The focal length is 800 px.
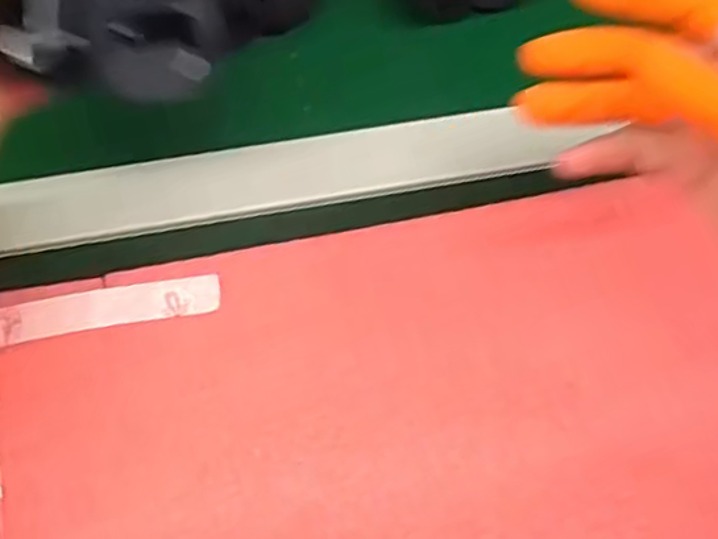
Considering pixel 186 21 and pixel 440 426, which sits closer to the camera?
pixel 186 21

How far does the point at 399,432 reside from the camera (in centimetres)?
39.4

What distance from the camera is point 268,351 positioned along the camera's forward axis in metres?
0.404

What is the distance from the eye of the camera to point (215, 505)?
0.381 m

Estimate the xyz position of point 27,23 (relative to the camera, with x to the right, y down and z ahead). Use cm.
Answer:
(-14.4, -10.7, 33.5)

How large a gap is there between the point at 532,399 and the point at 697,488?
8.4 cm

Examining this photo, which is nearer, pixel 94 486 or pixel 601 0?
pixel 601 0

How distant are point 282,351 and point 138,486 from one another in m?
0.090

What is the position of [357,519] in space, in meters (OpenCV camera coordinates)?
(-0.001, 0.112, 0.378)

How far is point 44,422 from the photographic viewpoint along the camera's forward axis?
15.37 inches

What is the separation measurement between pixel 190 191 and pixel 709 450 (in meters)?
0.287

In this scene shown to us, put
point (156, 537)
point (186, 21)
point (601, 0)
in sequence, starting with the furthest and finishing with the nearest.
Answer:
point (156, 537)
point (186, 21)
point (601, 0)

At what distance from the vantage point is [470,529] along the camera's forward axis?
382 mm

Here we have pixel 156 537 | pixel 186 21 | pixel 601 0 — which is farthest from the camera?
pixel 156 537

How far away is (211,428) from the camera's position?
1.285 feet

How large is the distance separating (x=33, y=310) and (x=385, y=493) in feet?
0.636

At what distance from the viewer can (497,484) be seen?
15.31 inches

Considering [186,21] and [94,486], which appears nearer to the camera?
[186,21]

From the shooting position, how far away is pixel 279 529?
37.6cm

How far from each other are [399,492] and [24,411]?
7.14 inches

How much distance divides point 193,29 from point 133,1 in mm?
34

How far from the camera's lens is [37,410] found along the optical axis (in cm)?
39.2

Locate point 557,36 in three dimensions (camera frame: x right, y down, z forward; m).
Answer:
(0.078, -0.091, 0.305)
